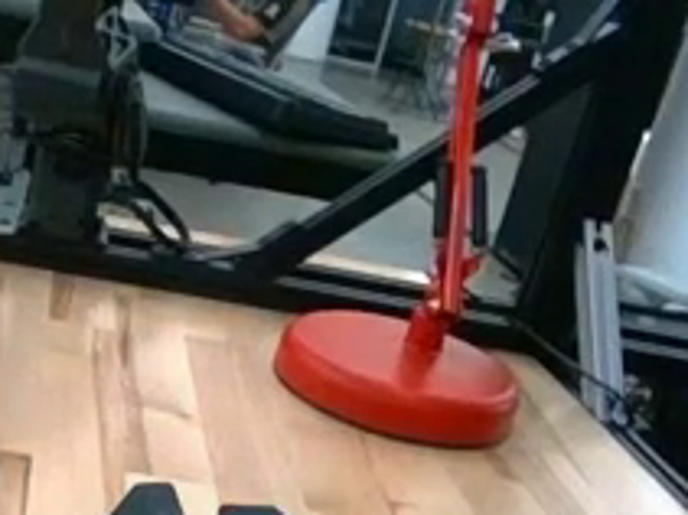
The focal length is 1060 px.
<question>Pick the farther one: the point at (34, 360) or the point at (500, 382).</question>
<answer>The point at (500, 382)</answer>
<question>Camera-wise, the point at (14, 21) or the point at (135, 193), which is closer?</question>
<answer>The point at (135, 193)</answer>
<question>Does the gap between the lens and the point at (164, 454) exceed 0.4 m? (Y/N)</question>
<answer>Y</answer>
<question>Please tell me the depth of the point at (344, 369) as seen from the camera.</question>
<answer>0.62 m</answer>
<question>Between the point at (630, 89) and the point at (34, 360), how far is it?</question>
<answer>0.46 m</answer>
<question>The point at (630, 89) is how far from the camera?</question>
<answer>0.79 m</answer>
